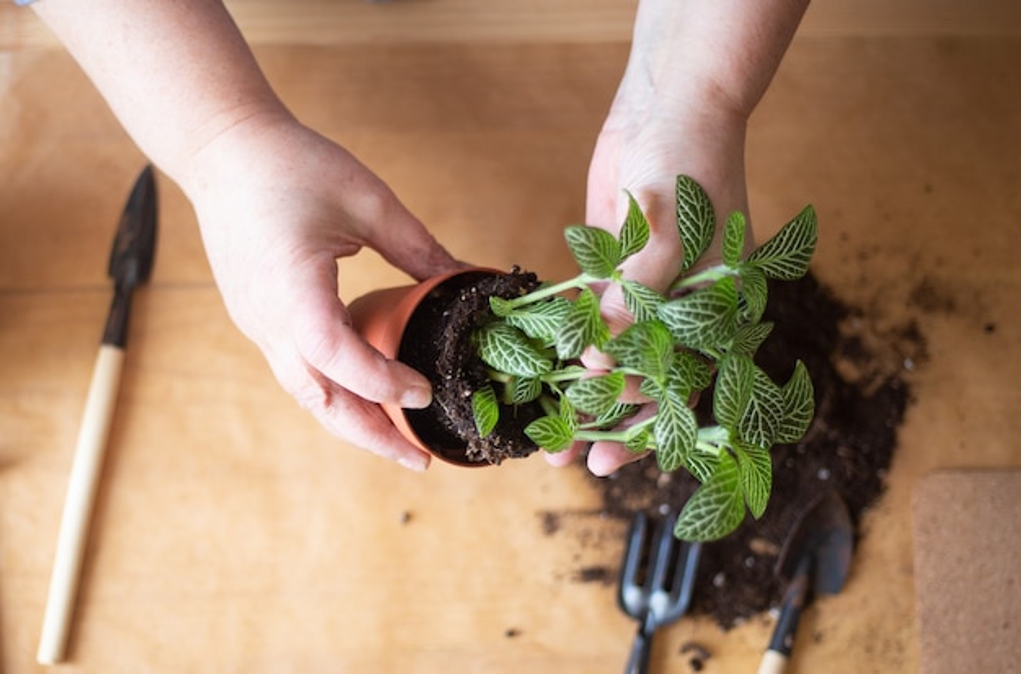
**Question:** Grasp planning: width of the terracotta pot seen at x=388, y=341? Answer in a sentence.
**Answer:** The breadth of the terracotta pot seen at x=388, y=341 is about 7.9 centimetres.

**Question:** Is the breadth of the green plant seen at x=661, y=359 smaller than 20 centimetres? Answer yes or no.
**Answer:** Yes.

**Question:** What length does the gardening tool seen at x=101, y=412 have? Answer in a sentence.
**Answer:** Lengthwise, the gardening tool seen at x=101, y=412 comes in at around 28.3 centimetres.

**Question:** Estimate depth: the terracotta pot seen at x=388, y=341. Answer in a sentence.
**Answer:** The picture puts the terracotta pot seen at x=388, y=341 at a depth of 55.5 centimetres.

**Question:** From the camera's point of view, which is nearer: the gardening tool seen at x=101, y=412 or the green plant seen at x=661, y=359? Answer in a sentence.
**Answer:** Measured from the camera, the closer of the gardening tool seen at x=101, y=412 and the green plant seen at x=661, y=359 is the green plant.

